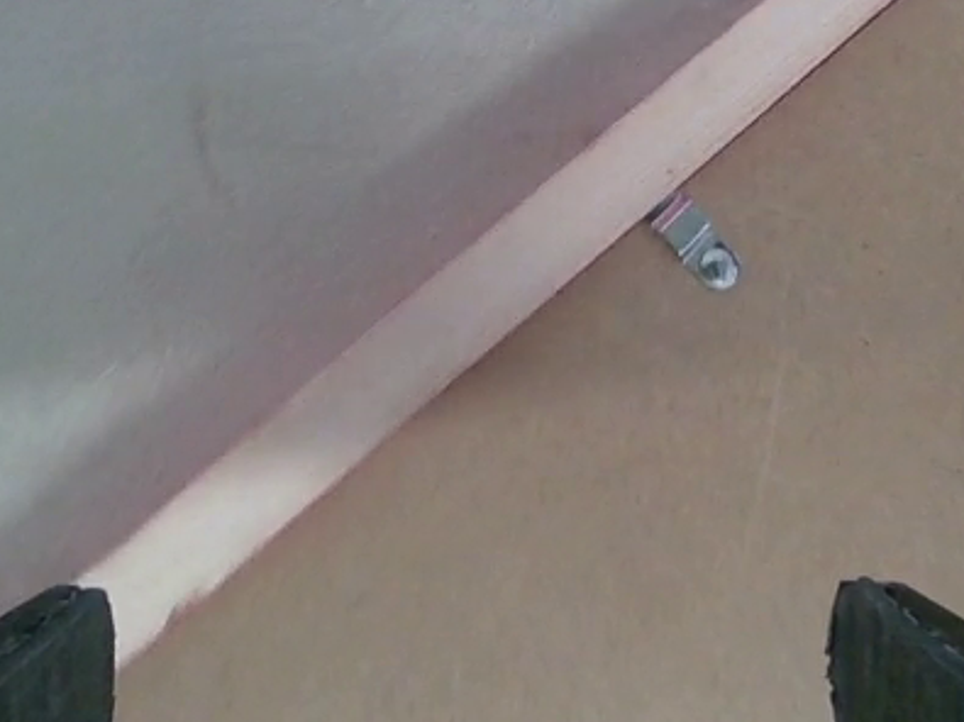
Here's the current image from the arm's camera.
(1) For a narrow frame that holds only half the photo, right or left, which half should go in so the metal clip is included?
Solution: right
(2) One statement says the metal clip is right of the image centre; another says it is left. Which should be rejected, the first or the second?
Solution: the second
